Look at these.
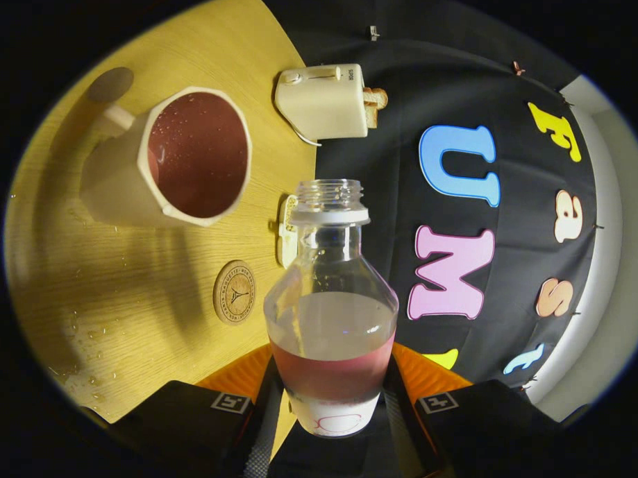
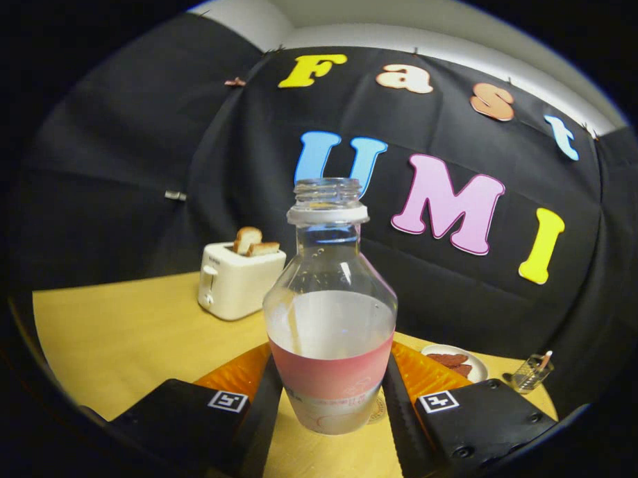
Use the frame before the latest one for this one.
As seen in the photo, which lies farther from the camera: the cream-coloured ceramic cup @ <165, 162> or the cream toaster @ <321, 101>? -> The cream toaster is further.
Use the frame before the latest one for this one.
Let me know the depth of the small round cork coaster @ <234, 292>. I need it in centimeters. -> The depth is 25.8 centimeters.
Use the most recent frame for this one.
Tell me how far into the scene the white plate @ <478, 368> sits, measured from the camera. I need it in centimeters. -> Estimated at 36.9 centimeters.
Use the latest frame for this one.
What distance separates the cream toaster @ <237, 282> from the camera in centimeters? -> Around 46.1 centimeters.
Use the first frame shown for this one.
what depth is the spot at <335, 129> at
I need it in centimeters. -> The spot at <335, 129> sits about 46.6 centimeters away.
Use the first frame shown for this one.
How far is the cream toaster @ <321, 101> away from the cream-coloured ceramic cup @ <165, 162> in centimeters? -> About 33.5 centimeters apart.
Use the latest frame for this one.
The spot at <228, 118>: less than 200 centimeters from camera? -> Yes.
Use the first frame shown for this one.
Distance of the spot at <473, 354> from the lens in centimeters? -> Roughly 65.7 centimeters.
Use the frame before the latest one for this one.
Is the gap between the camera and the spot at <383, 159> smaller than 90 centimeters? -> Yes.
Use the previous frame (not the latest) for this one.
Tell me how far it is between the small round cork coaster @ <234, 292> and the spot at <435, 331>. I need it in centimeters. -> roughly 75.0 centimeters
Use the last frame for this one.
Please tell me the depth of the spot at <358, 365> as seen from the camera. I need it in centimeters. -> About 8.2 centimeters.
